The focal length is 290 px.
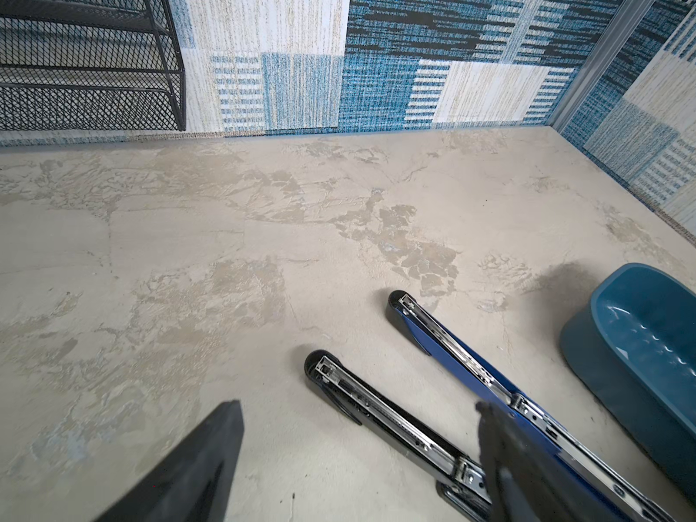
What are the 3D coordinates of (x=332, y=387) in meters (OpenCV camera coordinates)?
(-0.013, 0.096, 0.241)

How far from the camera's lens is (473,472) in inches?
8.74

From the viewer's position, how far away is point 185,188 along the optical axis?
1.262 ft

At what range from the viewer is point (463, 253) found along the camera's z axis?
15.30 inches

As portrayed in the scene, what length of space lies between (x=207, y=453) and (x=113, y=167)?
1.450ft

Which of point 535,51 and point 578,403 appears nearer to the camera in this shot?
point 578,403

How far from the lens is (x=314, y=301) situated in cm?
31.7

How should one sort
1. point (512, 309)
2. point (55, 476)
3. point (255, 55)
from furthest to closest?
point (255, 55) → point (512, 309) → point (55, 476)

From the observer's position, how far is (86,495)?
20.9 cm

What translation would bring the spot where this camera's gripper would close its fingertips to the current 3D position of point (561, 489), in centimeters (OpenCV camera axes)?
(4.0, -0.5, -3.7)

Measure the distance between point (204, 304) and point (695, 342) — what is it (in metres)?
0.540

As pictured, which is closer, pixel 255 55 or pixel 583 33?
pixel 255 55

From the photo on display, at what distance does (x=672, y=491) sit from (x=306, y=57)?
63.1 cm

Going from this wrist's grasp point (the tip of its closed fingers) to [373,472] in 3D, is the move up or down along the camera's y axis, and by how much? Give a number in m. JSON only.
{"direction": "down", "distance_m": 0.109}

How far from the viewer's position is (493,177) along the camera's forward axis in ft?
1.661

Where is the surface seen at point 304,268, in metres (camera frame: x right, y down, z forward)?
(-0.050, 0.007, 0.339)

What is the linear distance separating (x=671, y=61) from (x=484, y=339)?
64.1 cm

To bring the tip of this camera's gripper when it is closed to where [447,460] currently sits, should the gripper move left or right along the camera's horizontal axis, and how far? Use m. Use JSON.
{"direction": "right", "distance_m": 0.075}

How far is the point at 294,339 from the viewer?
11.42 inches

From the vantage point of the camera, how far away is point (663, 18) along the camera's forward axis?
506 mm

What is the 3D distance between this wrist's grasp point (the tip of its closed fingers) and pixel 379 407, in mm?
159

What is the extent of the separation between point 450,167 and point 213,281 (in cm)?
41.3

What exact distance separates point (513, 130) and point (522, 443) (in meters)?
0.723

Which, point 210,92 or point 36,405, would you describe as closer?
point 36,405

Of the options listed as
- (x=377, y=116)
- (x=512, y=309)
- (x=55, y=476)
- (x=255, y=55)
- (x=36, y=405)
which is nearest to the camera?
(x=55, y=476)

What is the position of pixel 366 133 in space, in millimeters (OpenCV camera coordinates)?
(35, -219, 528)

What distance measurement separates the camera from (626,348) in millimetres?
334
